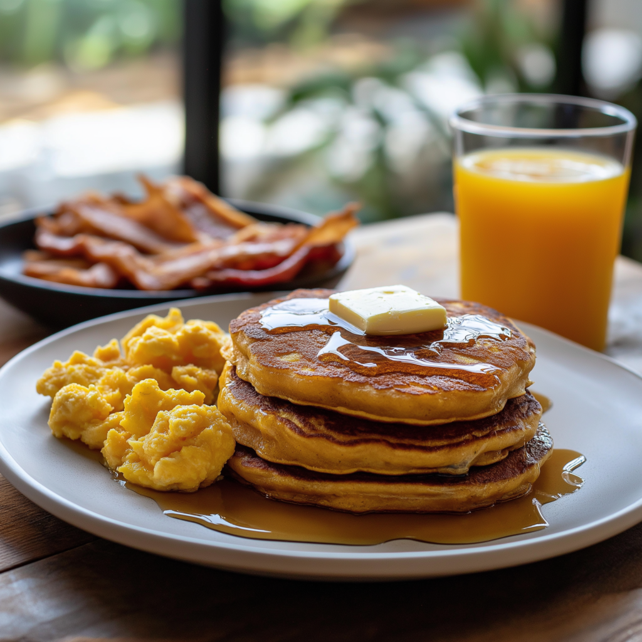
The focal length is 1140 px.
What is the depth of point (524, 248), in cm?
54.9
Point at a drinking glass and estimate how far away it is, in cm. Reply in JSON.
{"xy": [542, 207], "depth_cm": 53.8}
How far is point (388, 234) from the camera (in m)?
0.75
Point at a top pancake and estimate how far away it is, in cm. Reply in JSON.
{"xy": [381, 362], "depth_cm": 38.9}
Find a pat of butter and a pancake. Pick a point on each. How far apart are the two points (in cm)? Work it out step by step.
Pat of butter: at (389, 311), depth ~ 40.8 cm
Pancake: at (395, 488), depth ~ 37.3 cm
Difference across the image ~ 5.8 cm
Depth difference = 40.8 - 37.3 = 3.5 cm
Distance = sqrt(difference across the image**2 + depth difference**2) = sqrt(5.8**2 + 3.5**2) = 6.8 cm
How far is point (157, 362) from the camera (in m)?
0.44
